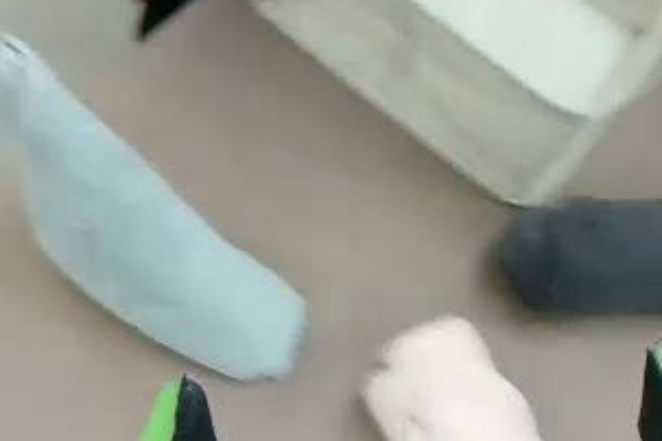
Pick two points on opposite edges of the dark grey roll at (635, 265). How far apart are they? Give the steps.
Actual size ≈ 7.5 cm
Opposite edges: (635, 201), (635, 311)
Size in pixels = 311 − 201 = 110 px
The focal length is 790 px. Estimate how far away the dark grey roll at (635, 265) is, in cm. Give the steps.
Depth = focal length × actual size ÷ size in pixels = 790 × 7.5 ÷ 110 = 53.9 cm
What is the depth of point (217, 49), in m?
0.610
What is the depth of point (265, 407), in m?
0.503
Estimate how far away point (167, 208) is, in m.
0.431
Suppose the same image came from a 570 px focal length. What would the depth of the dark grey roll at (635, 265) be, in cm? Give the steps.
Depth = focal length × actual size ÷ size in pixels = 570 × 7.5 ÷ 110 = 38.9 cm
